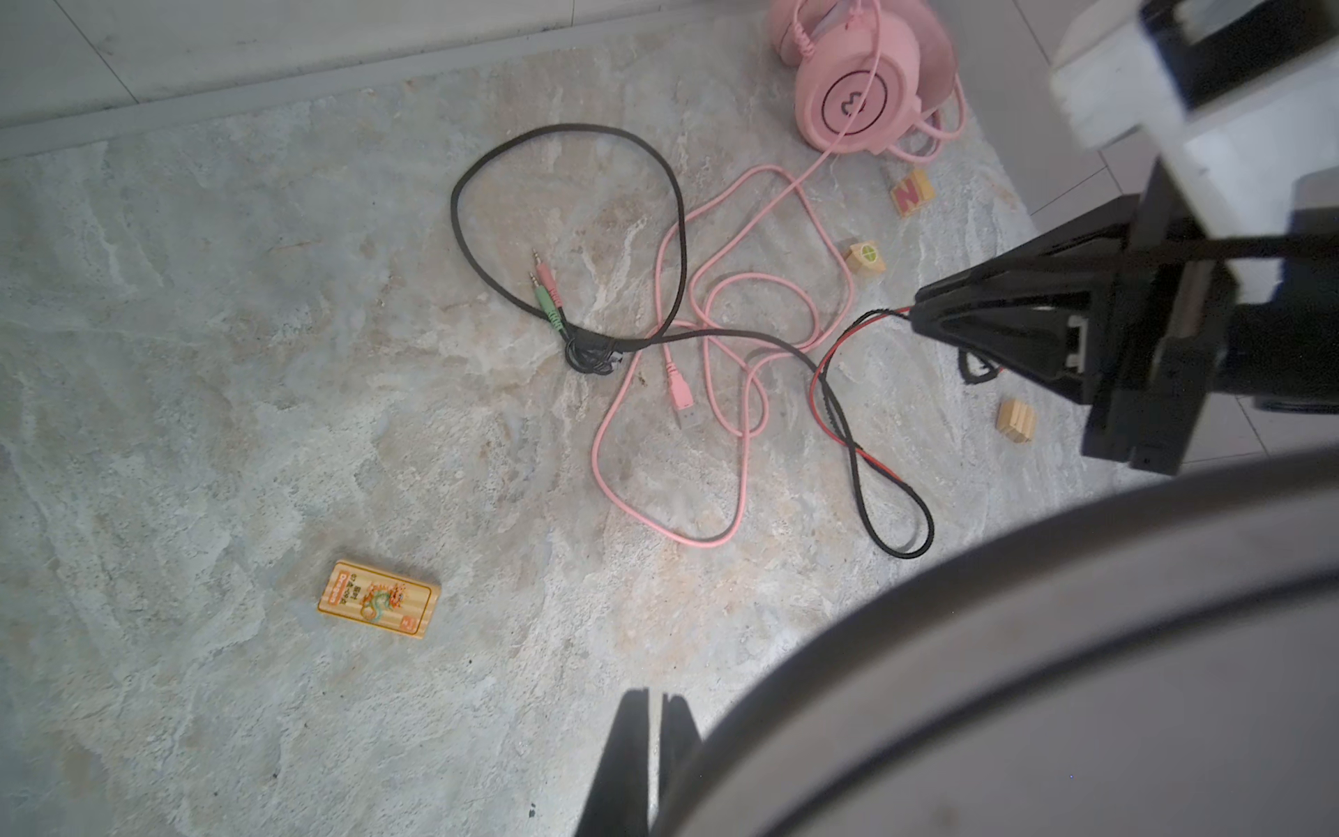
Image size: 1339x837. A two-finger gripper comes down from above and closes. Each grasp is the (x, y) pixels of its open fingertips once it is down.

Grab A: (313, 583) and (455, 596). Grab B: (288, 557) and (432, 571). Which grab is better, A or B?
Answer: A

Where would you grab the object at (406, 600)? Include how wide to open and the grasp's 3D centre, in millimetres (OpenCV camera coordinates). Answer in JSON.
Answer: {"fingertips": [[366, 642], [401, 554]], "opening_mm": 50, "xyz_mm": [-160, 87, 286]}

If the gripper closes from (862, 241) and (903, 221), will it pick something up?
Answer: No

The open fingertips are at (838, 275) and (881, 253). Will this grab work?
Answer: Yes

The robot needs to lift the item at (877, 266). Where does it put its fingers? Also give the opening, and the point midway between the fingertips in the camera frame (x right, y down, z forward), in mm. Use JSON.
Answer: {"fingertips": [[842, 240], [877, 289]], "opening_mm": 55, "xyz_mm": [202, -160, 445]}

